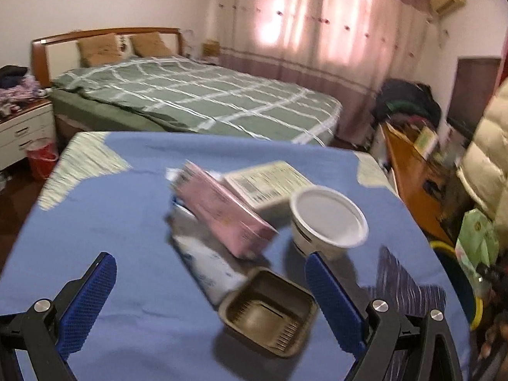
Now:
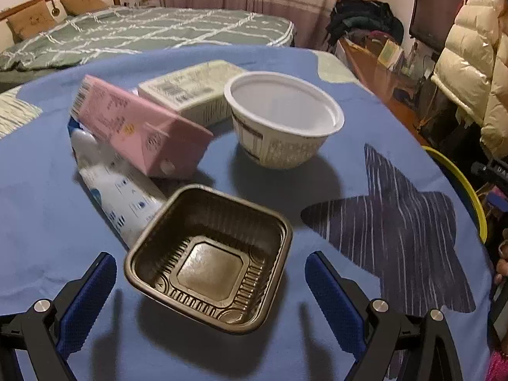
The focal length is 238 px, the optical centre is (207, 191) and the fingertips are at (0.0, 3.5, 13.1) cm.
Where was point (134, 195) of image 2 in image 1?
[223, 266]
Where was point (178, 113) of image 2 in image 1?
[259, 216]
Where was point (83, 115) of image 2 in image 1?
[185, 195]
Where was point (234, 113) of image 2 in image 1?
[295, 222]
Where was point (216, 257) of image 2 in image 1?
[267, 315]
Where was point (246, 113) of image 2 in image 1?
[303, 223]
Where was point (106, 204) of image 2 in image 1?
[199, 268]
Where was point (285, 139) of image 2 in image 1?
[325, 246]
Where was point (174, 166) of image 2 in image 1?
[254, 254]
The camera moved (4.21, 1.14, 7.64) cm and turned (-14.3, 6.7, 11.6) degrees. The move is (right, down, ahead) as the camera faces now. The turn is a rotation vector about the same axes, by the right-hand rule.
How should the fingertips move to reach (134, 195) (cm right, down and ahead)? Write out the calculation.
Match in image 1: (223, 266)
Lens distortion: small
Corrected for the turn = (223, 266) rotated by (14.3, -6.7, -11.6) degrees = (203, 203)
Shift in x = 203 − 134 = 69 px
Pixels from centre = 203 − 207 = -4 px
Depth = (focal length × move right − pixels from centre × move ahead) / shift = (238 × 4.21 − (-4) × 7.64) / 69 = (1001.98 − (-30.56)) / 69 = 1032.54 / 69 = 15.0 cm
Right of the camera = (x − centre x) × depth / focal length = (134 − 207) × 15.0 / 238 = -4.6 cm
Down from the camera = (y − centre y) × depth / focal length = (195 − 191) × 15.0 / 238 = 0.3 cm
Offset = (right, down, depth) − fingertips = (-4.6, 0.3, 15.0) − (0.0, 3.5, 13.1) = (-4.6, -3.2, 1.9) cm
Between the fingers? no
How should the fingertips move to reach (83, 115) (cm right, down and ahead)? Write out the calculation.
Match in image 1: (185, 195)
Lens distortion: too large to triangulate
Depth by eye ≈ 16.6 cm
Right of the camera ≈ -10.0 cm
Down from the camera ≈ -6.0 cm
Offset = (right, down, depth) − fingertips = (-10.0, -6.0, 16.6) − (0.0, 3.5, 13.1) = (-10.0, -9.5, 3.5) cm
Between the fingers? no
